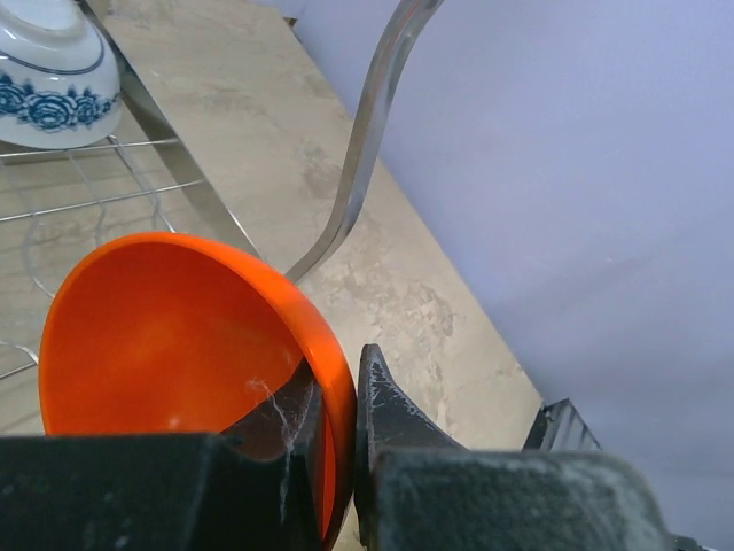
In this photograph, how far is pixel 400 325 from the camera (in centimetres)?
50.4

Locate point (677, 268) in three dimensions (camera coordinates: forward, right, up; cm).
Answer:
(53.6, 37.0, 1.4)

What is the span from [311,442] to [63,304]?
112 mm

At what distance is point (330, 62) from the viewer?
706 millimetres

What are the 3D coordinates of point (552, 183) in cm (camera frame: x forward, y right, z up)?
(58.5, 23.6, 12.7)

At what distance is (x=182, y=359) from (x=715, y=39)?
59.2cm

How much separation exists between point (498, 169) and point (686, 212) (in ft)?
0.75

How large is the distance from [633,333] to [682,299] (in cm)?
7.3

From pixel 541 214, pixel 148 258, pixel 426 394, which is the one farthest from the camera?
pixel 541 214

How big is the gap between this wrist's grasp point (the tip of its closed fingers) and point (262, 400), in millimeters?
42

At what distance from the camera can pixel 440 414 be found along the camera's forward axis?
18.80 inches

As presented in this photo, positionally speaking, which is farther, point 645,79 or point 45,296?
point 645,79

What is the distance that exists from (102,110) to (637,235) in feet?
1.87

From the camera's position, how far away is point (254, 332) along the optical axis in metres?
0.16

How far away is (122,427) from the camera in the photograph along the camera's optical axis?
0.529 feet

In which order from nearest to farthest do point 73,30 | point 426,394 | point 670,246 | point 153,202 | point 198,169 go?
point 73,30, point 153,202, point 198,169, point 426,394, point 670,246

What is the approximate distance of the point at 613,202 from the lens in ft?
1.82

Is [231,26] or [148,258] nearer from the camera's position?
[148,258]

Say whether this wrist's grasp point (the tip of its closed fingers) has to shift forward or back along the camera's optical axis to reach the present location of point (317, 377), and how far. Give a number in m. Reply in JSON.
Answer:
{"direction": "back", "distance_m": 0.042}

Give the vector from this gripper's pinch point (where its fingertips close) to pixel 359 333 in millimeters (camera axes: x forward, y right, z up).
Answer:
(307, -5, -30)

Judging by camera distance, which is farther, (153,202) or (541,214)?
(541,214)

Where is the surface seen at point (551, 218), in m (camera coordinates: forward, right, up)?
(0.598, 0.240, 0.082)

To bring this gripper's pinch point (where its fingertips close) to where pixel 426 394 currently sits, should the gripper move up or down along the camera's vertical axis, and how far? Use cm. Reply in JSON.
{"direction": "down", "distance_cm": 9.8}

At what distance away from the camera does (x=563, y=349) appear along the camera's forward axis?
0.64m

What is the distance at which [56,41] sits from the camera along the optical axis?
9.95 inches

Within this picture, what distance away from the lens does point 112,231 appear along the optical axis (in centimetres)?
33.1

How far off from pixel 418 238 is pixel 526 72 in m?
0.25
